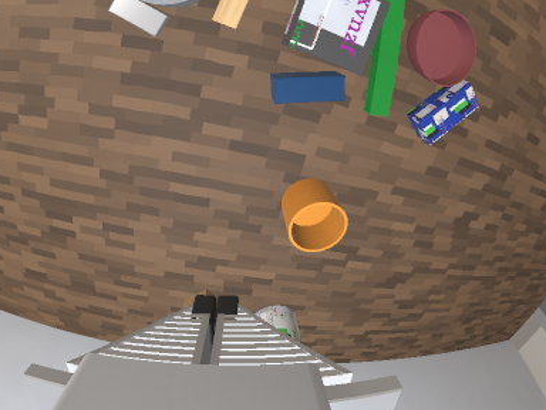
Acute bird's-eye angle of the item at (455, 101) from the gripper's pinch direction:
39 deg
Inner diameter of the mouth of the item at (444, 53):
3.4 in
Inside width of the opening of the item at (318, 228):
2.5 in
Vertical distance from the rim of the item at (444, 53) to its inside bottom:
0.9 in
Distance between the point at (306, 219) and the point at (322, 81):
7.1 in
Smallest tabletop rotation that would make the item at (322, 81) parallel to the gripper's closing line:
4 deg
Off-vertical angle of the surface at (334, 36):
90 deg
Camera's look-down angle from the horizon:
57 deg
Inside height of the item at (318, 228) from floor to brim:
1.9 in
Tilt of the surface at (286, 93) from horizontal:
0 deg
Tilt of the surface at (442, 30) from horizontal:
0 deg
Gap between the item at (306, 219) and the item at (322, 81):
4.0 in
